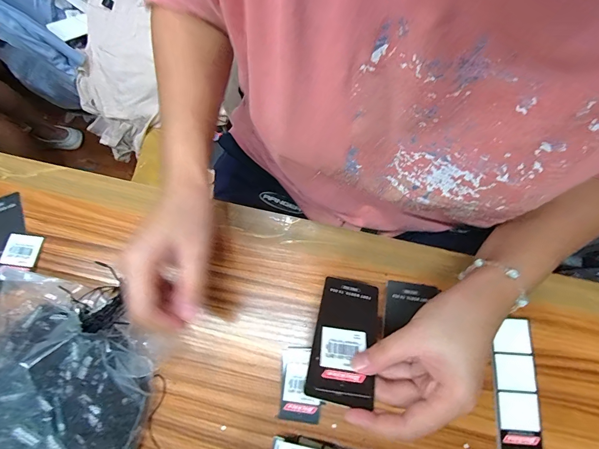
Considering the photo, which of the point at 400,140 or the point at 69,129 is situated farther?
the point at 69,129

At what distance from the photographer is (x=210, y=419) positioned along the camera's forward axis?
1.001ft

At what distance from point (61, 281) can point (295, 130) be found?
0.264 m

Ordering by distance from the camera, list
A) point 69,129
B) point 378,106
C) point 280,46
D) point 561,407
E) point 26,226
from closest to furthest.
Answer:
1. point 280,46
2. point 378,106
3. point 561,407
4. point 26,226
5. point 69,129

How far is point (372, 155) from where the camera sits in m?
0.247

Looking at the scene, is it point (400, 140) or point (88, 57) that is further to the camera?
point (88, 57)

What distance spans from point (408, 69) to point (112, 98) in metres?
0.871

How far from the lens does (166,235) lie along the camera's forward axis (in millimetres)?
239

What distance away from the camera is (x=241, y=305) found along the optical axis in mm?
328

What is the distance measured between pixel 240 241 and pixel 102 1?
86.3cm

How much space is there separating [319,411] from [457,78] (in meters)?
0.295

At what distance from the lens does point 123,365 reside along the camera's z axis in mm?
285

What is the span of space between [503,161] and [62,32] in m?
1.050

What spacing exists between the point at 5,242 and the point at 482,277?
1.522 ft

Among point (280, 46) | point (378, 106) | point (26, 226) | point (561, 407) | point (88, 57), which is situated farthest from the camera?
point (88, 57)

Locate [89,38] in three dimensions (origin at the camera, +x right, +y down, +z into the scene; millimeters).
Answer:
(-529, -468, 811)

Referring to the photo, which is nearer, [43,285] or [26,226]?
[43,285]

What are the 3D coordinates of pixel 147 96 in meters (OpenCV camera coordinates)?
(-0.394, -0.332, 0.834)

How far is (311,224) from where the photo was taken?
35.0cm

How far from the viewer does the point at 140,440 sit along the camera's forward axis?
0.979 ft

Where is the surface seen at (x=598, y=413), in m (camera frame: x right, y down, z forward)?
(0.277, 0.175, 0.298)

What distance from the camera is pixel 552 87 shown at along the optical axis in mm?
167

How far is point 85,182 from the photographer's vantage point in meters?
0.367
